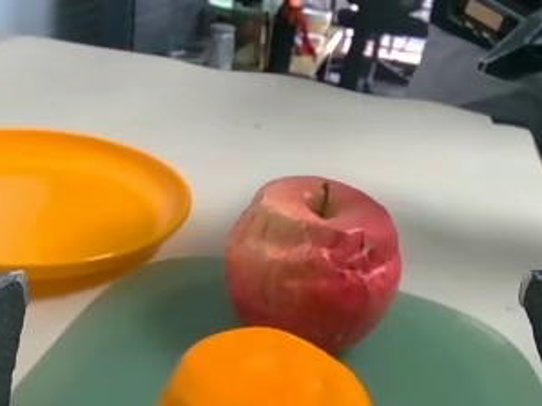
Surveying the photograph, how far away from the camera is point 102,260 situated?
346 mm

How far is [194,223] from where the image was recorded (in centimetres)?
43.7

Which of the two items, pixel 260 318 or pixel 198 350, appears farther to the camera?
pixel 260 318

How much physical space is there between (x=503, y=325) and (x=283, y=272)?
132 millimetres

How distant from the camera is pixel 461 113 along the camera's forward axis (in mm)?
859

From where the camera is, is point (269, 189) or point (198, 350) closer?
point (198, 350)

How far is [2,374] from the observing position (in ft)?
0.295

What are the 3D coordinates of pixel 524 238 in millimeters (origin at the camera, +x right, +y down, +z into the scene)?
(165, 24, 481)

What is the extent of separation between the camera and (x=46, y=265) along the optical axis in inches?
13.14

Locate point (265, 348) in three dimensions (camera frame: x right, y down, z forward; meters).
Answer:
(-0.002, 0.044, 0.216)

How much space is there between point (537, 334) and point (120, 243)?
31.0 cm

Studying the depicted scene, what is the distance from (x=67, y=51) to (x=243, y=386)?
69.1 cm

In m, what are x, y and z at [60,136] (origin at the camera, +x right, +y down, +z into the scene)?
(-0.148, -0.047, 0.498)

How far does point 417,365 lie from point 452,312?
0.056 metres

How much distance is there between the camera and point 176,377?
0.206m

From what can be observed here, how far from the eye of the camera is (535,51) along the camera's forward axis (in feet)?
1.055

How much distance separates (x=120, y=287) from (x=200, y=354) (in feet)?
0.485

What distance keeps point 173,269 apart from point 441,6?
187 mm

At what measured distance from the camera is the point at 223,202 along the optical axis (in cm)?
47.3

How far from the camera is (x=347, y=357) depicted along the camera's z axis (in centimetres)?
31.2
